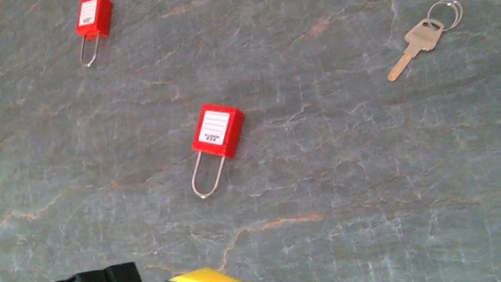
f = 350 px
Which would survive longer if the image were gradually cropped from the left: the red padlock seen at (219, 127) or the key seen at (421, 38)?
the key
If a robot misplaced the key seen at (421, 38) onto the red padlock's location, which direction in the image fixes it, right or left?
right
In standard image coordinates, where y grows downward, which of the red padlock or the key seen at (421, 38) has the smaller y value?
the key
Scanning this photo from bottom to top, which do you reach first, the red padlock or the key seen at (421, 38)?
the red padlock
